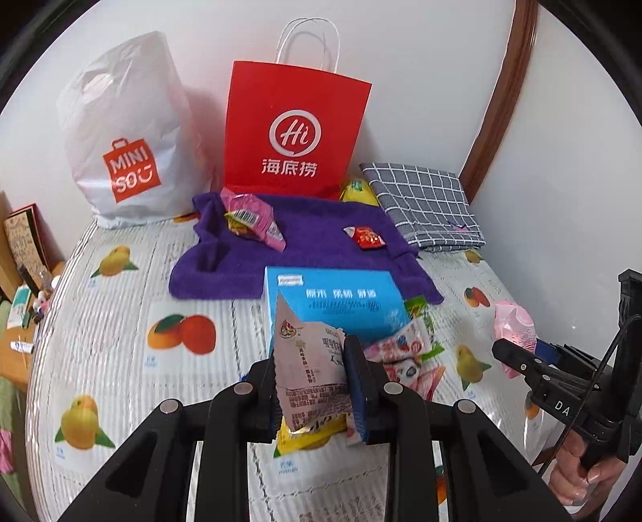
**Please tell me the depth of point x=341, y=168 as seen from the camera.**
roughly 42.4 cm

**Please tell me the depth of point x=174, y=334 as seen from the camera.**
roughly 23.8 cm

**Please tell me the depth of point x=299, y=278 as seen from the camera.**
roughly 26.0 cm

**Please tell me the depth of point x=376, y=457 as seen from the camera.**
roughly 19.2 cm

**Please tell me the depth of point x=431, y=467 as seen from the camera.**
roughly 4.0 cm

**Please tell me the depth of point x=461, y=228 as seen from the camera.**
roughly 54.0 cm

